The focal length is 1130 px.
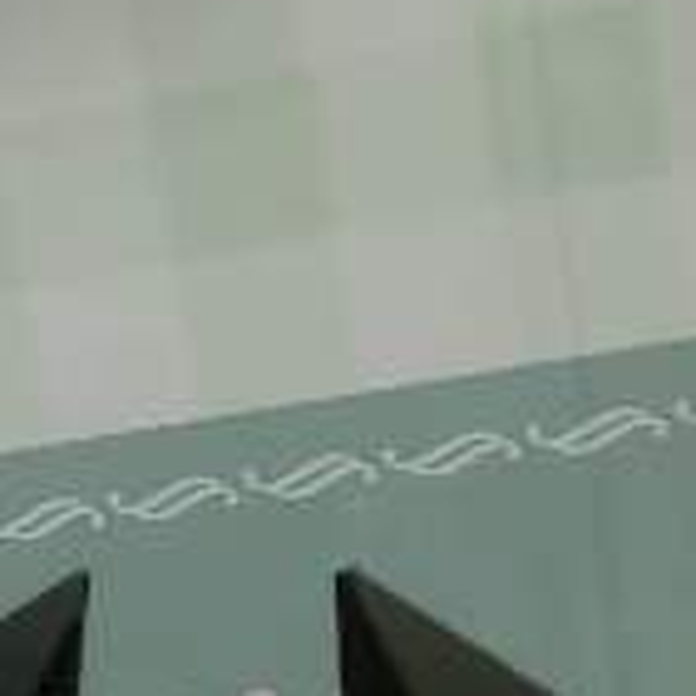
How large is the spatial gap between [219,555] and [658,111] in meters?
0.159

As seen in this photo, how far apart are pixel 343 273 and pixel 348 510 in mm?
62

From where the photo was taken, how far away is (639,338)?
0.305 m

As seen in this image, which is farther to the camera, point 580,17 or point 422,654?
point 580,17

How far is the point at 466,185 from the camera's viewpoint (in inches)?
11.71

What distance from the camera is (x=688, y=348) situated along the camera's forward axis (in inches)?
12.06

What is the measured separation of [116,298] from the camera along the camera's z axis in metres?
0.291

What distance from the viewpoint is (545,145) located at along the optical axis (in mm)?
298

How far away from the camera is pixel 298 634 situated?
0.298 meters

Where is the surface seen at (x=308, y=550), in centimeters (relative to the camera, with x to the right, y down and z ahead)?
(-1.0, 5.3, 29.6)

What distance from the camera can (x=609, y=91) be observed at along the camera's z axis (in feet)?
0.975

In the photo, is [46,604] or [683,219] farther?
[683,219]

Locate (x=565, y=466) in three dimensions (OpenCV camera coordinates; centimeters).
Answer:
(5.7, 3.1, 30.7)

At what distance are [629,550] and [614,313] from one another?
0.063m

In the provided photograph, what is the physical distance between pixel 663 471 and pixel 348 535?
0.085 meters

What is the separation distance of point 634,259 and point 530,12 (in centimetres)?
6.8

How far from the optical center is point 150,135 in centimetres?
29.0

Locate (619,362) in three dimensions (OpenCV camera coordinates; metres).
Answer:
(0.070, 0.004, 0.305)

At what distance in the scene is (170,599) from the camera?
0.295 meters

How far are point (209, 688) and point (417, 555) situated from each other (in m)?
0.066

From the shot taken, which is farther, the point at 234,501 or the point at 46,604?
the point at 234,501
